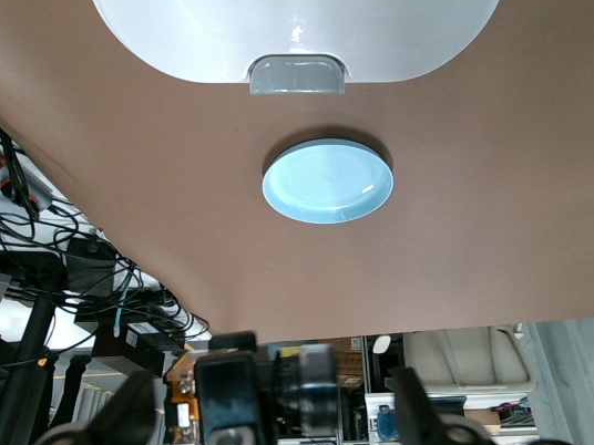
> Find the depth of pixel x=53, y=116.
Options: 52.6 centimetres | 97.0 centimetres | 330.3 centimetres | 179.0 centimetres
52.6 centimetres
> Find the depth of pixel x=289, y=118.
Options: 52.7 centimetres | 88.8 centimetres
52.7 centimetres
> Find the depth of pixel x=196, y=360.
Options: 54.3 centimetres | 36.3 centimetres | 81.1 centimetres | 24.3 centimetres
24.3 centimetres
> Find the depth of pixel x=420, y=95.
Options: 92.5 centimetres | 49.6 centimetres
49.6 centimetres
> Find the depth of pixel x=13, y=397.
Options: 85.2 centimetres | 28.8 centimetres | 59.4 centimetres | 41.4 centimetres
85.2 centimetres
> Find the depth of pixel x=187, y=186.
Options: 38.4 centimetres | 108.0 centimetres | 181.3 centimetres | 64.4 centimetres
64.4 centimetres
